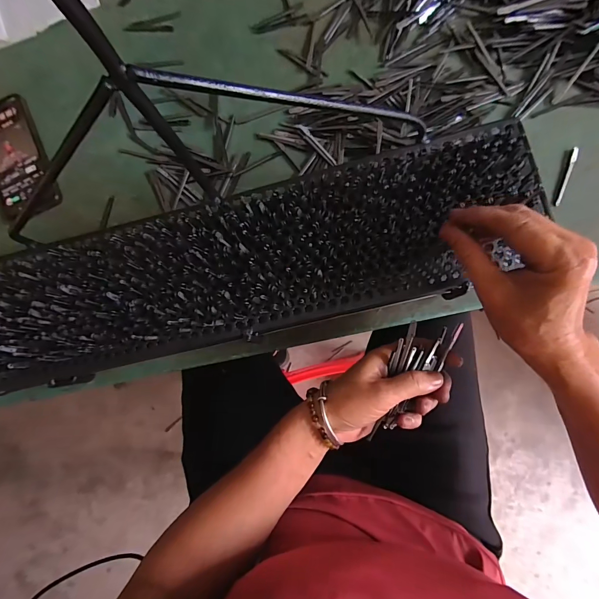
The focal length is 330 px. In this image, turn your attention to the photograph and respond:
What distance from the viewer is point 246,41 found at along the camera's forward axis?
0.440 meters

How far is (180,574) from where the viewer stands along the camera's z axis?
250 mm

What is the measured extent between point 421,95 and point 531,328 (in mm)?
308

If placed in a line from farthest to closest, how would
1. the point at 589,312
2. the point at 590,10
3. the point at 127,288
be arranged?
1. the point at 589,312
2. the point at 590,10
3. the point at 127,288

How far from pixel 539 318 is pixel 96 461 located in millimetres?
1264

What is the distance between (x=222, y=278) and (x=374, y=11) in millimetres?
383

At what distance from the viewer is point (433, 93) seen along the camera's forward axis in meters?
0.395

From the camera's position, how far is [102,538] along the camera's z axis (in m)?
0.972

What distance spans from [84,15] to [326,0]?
1.257 ft

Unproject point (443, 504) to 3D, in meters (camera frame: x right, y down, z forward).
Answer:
(0.177, 0.252, 0.382)

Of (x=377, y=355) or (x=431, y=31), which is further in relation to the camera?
(x=431, y=31)

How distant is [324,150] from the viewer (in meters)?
0.401

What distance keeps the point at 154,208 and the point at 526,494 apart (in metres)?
1.128

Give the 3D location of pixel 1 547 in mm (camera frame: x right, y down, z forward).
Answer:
(-1043, 872, 1094)

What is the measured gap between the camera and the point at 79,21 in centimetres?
16.2

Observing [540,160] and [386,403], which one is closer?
[386,403]

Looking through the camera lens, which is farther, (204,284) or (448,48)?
(448,48)

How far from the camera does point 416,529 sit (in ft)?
0.987

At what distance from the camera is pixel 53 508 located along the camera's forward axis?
103.9cm

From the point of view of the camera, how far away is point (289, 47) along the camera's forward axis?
1.410 feet

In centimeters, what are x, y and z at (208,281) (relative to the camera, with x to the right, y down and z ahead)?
(-8.6, -1.5, 31.2)

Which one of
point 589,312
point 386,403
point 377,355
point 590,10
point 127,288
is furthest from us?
point 589,312

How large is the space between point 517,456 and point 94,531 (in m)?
1.277
